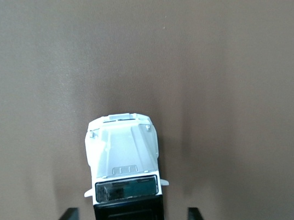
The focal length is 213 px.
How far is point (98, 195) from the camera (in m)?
0.132
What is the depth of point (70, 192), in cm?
17.6
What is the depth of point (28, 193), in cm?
17.2
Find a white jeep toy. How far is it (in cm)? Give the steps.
Location: (126, 186)
Edge pixels: (91, 187), (160, 187)
Size in the image = 160 − 91 = 69 px
Physical size ≈ 4.4 cm
Distance = focal length × physical size / size in the image = 213 × 4.4 / 69 = 13.6 cm
